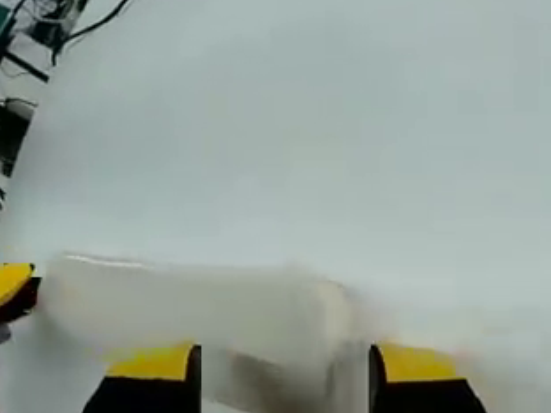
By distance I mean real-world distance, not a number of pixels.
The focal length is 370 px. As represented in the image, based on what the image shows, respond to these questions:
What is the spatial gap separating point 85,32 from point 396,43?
529 mm

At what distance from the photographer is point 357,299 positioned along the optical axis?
144mm

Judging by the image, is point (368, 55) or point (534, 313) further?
point (368, 55)

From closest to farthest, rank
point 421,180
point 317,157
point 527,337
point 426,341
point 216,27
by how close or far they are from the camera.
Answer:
point 527,337
point 426,341
point 421,180
point 317,157
point 216,27

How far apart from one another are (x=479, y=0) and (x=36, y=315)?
42.7 cm

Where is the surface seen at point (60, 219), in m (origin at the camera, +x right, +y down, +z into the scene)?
(-0.208, 0.016, 0.321)

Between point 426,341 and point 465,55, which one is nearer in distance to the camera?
point 426,341

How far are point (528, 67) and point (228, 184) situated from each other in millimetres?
163

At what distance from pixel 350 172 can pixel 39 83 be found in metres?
2.011

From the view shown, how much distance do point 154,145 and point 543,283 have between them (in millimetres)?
250

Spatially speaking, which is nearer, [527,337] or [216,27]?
[527,337]

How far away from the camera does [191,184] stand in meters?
0.221

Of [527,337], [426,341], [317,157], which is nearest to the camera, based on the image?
[527,337]

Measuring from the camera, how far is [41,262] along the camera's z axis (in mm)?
322

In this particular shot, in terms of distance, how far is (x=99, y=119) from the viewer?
1.113 ft

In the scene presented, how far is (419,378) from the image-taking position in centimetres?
8.9

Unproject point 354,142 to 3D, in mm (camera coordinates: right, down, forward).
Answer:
(36, -29, 167)

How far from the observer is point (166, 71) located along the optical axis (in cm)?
28.9

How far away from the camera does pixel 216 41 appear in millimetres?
262

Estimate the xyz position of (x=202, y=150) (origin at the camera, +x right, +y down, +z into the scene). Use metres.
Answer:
(-0.045, -0.034, 0.226)

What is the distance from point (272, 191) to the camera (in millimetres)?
185

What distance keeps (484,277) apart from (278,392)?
8.9 cm

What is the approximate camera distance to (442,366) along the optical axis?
9.2 centimetres
